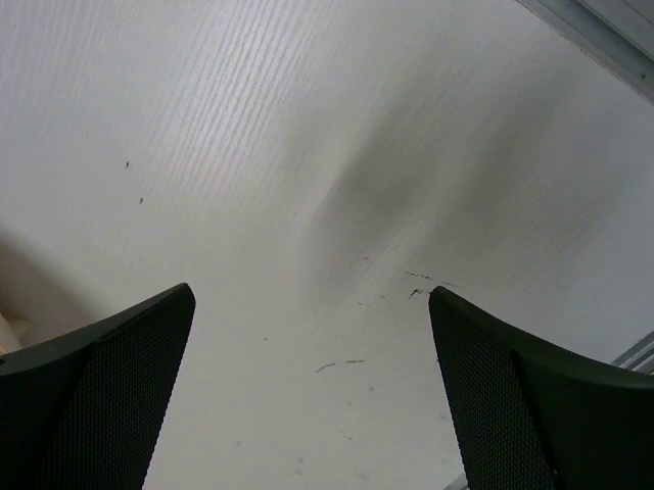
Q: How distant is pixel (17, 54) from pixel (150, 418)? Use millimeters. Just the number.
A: 212
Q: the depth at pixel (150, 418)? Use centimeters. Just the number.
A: 11.7
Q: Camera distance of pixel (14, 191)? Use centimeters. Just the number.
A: 24.7
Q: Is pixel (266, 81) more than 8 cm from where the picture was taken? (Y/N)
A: Y
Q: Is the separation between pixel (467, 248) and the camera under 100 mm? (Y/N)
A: N
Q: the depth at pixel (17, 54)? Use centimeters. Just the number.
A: 21.1
